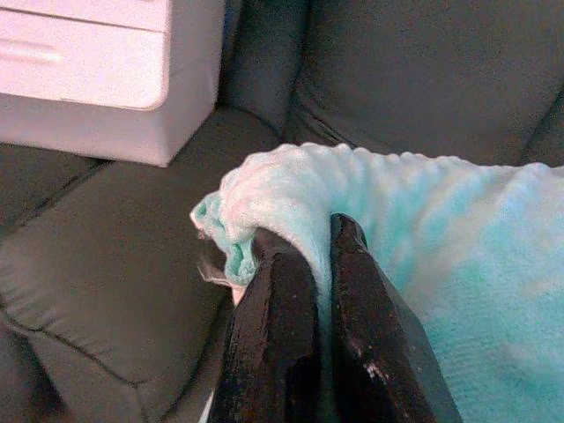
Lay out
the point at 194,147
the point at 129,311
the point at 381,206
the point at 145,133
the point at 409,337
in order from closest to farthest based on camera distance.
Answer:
the point at 409,337 < the point at 381,206 < the point at 129,311 < the point at 145,133 < the point at 194,147

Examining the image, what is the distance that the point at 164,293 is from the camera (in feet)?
1.22

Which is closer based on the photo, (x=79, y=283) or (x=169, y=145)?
(x=79, y=283)

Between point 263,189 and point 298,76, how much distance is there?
0.64m

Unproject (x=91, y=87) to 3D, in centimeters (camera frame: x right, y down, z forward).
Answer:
(-19.7, -12.5, 36.3)

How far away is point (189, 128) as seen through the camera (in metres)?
0.55

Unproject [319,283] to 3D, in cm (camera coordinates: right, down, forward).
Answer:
(0.7, 1.5, 7.3)

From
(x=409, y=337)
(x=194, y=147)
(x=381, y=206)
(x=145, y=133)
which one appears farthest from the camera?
(x=194, y=147)

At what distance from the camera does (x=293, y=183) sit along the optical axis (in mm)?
106

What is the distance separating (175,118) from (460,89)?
19.28 inches

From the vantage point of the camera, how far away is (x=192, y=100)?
21.03 inches

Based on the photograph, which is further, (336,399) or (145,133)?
(145,133)

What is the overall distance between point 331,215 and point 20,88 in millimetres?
404

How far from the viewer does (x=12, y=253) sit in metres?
0.37

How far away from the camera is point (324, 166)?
0.12 meters

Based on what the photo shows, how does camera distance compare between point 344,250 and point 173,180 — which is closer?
point 344,250

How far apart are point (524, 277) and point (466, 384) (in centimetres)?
3.5

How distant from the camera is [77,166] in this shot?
0.47 meters

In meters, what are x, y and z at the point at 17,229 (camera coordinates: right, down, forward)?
(-0.292, 0.021, 0.389)

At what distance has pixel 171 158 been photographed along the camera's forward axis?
0.50 metres

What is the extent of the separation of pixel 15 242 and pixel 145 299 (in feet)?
0.51

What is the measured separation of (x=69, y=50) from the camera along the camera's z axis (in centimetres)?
35.0

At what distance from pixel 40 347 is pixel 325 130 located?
1.778ft
